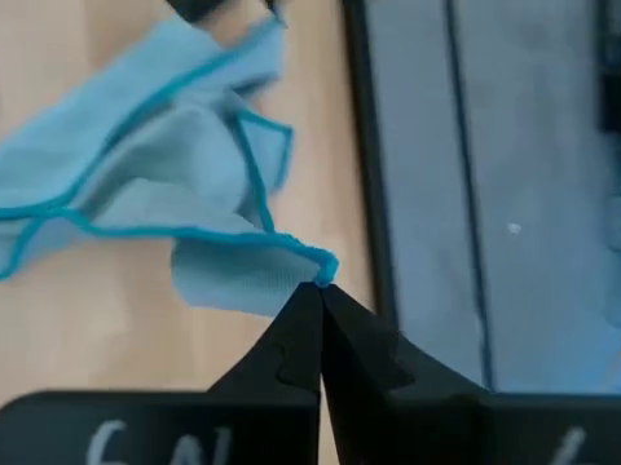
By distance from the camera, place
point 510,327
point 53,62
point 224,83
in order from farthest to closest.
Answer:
point 510,327
point 224,83
point 53,62

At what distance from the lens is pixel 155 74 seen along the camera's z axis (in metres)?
0.312

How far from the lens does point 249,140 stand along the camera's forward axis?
35.2cm

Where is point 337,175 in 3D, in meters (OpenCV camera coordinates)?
(0.025, -0.057, 0.417)

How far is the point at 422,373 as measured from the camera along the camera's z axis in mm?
61

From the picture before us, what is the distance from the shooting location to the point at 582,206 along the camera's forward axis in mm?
2261

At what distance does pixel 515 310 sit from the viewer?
1.983m

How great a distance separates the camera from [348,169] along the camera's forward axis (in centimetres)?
42.4

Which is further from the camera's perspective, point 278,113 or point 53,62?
point 278,113

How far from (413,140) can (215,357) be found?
1.418m

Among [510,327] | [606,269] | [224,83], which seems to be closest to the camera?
[224,83]

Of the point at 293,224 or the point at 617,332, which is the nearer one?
the point at 293,224

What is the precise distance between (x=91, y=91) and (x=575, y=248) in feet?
8.075

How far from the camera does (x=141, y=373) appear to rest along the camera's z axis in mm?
315

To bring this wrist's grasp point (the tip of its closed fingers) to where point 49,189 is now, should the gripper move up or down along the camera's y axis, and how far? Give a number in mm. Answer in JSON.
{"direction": "up", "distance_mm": 48}

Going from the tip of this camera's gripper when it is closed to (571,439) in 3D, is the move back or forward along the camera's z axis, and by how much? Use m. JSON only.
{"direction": "back", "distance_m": 0.073}

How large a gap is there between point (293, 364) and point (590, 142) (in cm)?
269.8

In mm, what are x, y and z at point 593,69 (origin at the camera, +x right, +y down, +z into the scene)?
(1462, -852, 2290)

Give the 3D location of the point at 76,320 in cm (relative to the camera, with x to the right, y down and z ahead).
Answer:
(-17.2, 6.5, 29.0)

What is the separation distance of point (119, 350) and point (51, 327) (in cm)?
5.2

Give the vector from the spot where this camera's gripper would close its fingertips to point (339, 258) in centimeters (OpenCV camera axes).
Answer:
(2.7, 0.7, 30.6)

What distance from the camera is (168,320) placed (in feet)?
1.072

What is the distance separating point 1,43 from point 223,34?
167 millimetres

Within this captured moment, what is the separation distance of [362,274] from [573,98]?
2.287m

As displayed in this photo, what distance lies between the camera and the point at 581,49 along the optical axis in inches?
87.91

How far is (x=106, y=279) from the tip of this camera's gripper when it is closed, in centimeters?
24.8

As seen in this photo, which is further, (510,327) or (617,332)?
(617,332)
